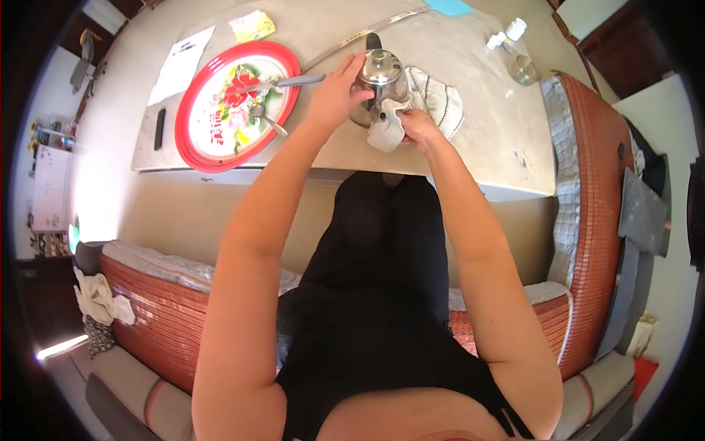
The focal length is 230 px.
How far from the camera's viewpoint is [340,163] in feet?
1.677

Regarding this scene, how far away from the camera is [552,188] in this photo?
0.464 m

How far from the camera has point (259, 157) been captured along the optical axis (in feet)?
1.443

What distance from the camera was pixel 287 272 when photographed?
28.22 inches

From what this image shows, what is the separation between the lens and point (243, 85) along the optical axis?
46.4 centimetres

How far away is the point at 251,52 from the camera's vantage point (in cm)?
42.1

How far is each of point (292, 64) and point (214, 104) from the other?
0.798 ft

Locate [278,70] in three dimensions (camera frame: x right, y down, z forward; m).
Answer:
(-0.215, -0.387, 0.469)

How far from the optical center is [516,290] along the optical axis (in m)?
0.236

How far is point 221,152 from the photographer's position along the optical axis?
0.471 meters

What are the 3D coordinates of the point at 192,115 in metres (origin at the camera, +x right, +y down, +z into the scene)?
(-0.485, -0.297, 0.468)

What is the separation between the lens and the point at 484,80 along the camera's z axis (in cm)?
47.2

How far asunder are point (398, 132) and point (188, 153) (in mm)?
511

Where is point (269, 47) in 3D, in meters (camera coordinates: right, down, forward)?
(-0.230, -0.432, 0.412)
